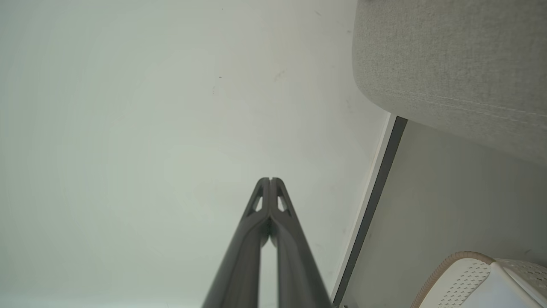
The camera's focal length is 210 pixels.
Query: i need the depth for pixel column 138, row 65
Roughly is fine.
Result: The photo places pixel column 138, row 65 at a depth of 0.56 m.
Query: what is distance between pixel column 383, row 215 and pixel column 138, row 65
Roughly is fine.
Result: A straight line from pixel column 383, row 215 to pixel column 138, row 65 would be 0.93 m long.
Query: Determine the distance from pixel column 256, row 108 to pixel column 409, row 265. Roughly is fine.
Result: The distance separating pixel column 256, row 108 and pixel column 409, row 265 is roughly 0.68 m.
